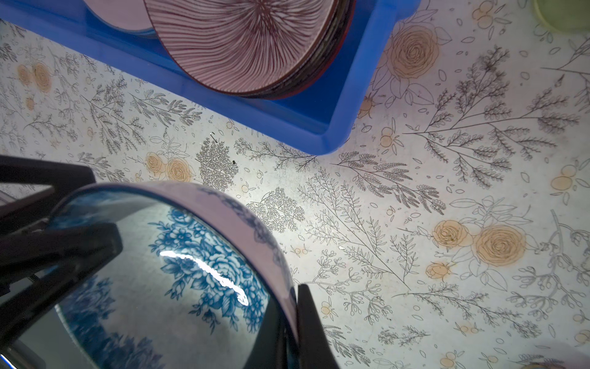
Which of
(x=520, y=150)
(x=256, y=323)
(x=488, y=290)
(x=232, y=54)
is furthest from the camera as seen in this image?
(x=488, y=290)

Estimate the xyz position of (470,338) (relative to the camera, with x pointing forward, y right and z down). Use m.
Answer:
(0.218, 0.188, 0.157)

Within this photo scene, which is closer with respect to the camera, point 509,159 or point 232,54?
point 232,54

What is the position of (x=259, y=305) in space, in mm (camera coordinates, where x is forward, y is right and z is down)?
(118, -18, 67)

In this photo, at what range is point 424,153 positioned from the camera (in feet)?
0.633

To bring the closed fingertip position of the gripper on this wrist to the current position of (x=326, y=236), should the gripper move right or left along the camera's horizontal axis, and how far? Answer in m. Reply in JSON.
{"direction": "right", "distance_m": 0.041}

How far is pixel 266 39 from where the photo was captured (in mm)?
152

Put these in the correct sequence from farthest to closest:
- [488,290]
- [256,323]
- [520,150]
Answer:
[488,290], [520,150], [256,323]

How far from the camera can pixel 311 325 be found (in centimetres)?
6.9

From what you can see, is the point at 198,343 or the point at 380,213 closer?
the point at 198,343

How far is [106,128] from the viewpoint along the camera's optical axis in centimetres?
29.7

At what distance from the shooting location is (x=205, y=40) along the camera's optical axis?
0.142 metres

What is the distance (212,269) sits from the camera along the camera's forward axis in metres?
0.129

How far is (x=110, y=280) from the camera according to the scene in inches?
4.32

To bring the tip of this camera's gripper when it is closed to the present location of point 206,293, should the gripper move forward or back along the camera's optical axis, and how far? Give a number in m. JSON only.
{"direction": "forward", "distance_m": 0.036}

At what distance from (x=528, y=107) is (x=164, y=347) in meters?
0.303

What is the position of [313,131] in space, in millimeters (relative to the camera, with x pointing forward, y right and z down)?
(122, 13, -27)

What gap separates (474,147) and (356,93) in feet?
0.481

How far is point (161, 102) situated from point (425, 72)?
0.292 m

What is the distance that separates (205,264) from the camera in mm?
128

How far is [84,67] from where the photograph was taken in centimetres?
28.3

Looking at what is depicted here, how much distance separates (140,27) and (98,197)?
0.185 meters

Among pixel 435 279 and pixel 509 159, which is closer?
pixel 509 159

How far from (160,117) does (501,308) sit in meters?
0.428

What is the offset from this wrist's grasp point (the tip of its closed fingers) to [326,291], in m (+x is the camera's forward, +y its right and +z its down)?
(0.158, 0.043, 0.077)

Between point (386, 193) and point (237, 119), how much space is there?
0.160 m

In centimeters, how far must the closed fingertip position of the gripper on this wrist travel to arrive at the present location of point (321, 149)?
7.4
